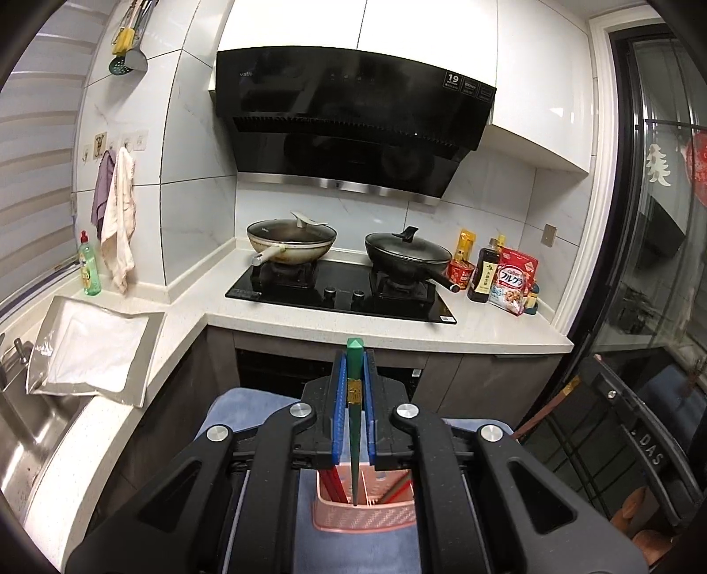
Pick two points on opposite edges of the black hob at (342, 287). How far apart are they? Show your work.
Actual size ≈ 75.0 cm
Opposite edges: (242, 275), (441, 299)
Size in pixels = √((441 - 242)² + (299 - 275)²) = 200 px
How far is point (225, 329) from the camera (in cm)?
73.3
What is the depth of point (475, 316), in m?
0.940
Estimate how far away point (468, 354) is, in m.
0.803
